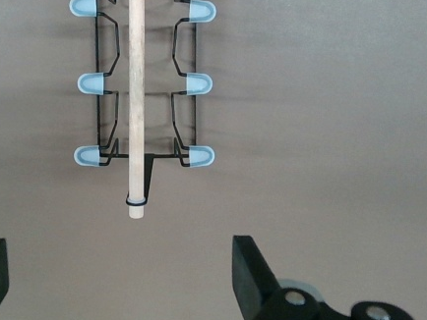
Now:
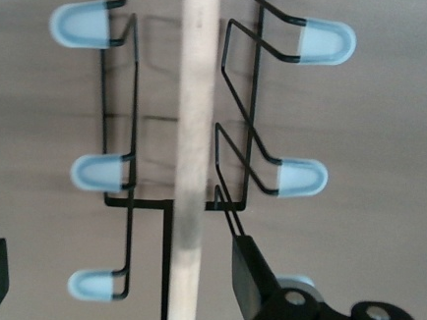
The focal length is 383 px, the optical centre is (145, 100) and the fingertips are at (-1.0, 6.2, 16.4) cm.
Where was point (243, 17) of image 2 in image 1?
[185, 24]
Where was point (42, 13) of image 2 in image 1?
[59, 26]
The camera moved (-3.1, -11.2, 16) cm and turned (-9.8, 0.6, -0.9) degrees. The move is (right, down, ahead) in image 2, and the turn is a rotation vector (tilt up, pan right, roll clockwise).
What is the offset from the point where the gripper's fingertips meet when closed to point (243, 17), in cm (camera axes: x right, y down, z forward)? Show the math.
In image 1: (185, 24)
Lens distortion: small
Without the rotation = (185, 24) rotated by (9.8, -0.6, 0.9) degrees = (185, -46)
Shift in y = -46 − 17 = -63 px
Pixels from centre = -46 − 100 = -146 px
Depth = (focal length × move down − pixels from centre × move ahead) ÷ shift = (383 × (-11.2) − (-146) × 16) ÷ (-63) = (-4289.6 − (-2336)) ÷ (-63) = -1953.6 ÷ (-63) = 31.0 cm
Right of the camera = (x − centre x) × depth ÷ focal length = (243 − 145) × 31.0 ÷ 383 = 7.9 cm
Down from the camera = (y − centre y) × depth ÷ focal length = (17 − 100) × 31.0 ÷ 383 = -6.7 cm
Offset = (right, down, depth) − fingertips = (7.9, -6.7, 31.0) − (-1.0, 6.2, 16.4) = (8.9, -12.9, 14.6) cm
Between the fingers? no
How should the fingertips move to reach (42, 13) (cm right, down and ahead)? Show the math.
In image 1: (59, 26)
Lens distortion: small
Without the rotation = (59, 26) rotated by (9.8, -0.6, 0.9) degrees = (52, -47)
Shift in y = -47 − 13 = -60 px
Pixels from centre = -47 − 100 = -147 px
Depth = (focal length × move down − pixels from centre × move ahead) ÷ shift = (383 × (-11.2) − (-147) × 16) ÷ (-60) = (-4289.6 − (-2352)) ÷ (-60) = -1937.6 ÷ (-60) = 32.3 cm
Right of the camera = (x − centre x) × depth ÷ focal length = (42 − 145) × 32.3 ÷ 383 = -8.7 cm
Down from the camera = (y − centre y) × depth ÷ focal length = (13 − 100) × 32.3 ÷ 383 = -7.3 cm
Offset = (right, down, depth) − fingertips = (-8.7, -7.3, 32.3) − (-1.0, 6.2, 16.4) = (-7.7, -13.5, 15.9) cm
Between the fingers? no
